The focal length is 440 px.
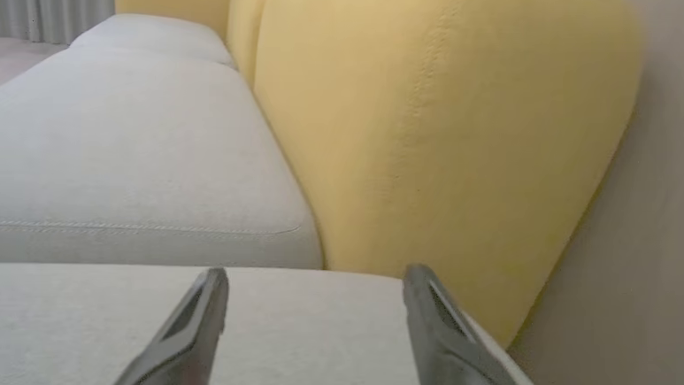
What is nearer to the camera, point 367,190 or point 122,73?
point 367,190

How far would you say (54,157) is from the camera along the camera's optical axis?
1.750 ft

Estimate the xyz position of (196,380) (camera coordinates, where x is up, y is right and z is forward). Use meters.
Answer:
(-0.036, -0.028, 0.079)

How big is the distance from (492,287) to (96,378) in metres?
0.497

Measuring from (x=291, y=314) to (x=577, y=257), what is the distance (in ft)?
1.461

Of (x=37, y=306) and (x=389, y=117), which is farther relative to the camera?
(x=389, y=117)

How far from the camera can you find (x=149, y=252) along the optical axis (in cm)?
47.6

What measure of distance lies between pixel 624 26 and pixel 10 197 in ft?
2.242

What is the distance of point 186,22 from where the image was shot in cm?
229.7

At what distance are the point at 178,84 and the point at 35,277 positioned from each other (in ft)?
2.514

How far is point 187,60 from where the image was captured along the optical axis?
1309mm

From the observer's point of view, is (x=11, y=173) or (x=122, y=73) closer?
(x=11, y=173)

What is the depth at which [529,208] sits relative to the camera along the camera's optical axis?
21.54 inches

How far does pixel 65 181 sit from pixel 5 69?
2.309 m

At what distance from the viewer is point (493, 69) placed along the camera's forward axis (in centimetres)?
46.1

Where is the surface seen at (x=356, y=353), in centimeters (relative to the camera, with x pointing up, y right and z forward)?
(-11.7, 1.1, 30.9)

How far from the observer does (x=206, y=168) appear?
60.1cm

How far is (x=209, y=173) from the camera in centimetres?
59.3

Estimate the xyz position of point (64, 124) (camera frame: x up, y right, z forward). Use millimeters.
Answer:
(101, -409, 627)

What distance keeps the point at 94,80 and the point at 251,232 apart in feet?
1.963

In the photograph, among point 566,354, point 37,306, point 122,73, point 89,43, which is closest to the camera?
point 37,306

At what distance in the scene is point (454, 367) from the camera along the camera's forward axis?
7.6 cm

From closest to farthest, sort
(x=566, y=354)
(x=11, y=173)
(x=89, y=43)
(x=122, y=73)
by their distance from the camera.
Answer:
(x=11, y=173), (x=566, y=354), (x=122, y=73), (x=89, y=43)
